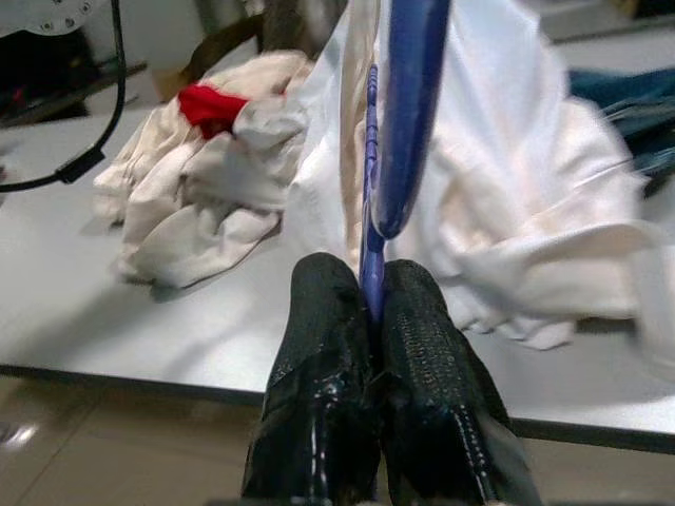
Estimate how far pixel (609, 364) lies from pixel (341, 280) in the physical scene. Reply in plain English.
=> It comes to 21.7 cm.
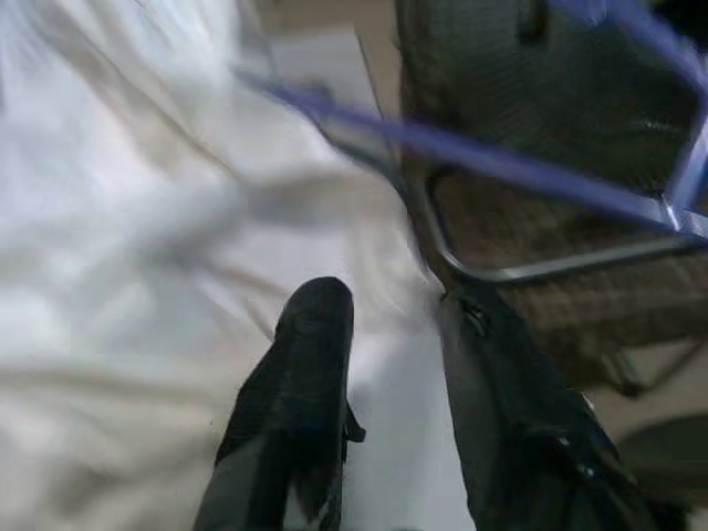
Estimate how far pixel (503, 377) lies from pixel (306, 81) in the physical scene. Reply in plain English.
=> It comes to 31.6 cm.
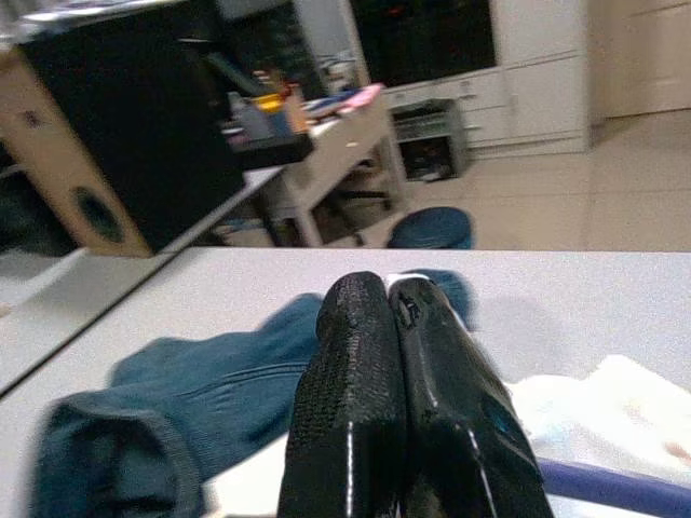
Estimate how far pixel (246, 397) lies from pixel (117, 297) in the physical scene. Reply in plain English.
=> It comes to 47.0 cm.
